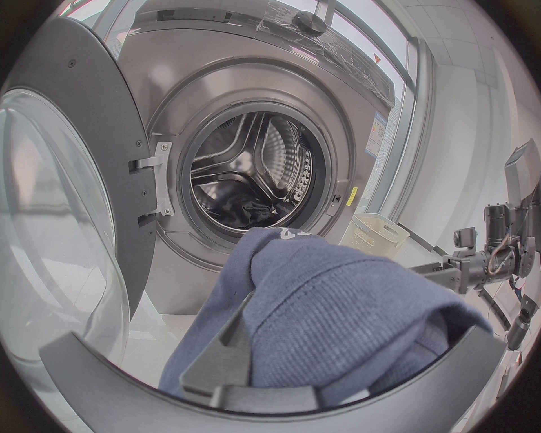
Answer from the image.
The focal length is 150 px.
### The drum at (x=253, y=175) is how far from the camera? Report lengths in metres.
It's 0.538 m away.

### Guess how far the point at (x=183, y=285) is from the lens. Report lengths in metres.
0.327 m.

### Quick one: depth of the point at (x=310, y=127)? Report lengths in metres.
The depth is 0.238 m.

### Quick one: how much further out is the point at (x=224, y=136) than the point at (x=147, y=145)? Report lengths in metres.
It's 0.303 m farther away.

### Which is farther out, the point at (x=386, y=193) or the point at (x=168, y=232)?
My answer is the point at (x=386, y=193).

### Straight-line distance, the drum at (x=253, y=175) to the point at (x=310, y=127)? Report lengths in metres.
Roughly 0.329 m.

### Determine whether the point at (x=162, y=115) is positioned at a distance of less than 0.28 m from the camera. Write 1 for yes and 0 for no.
1

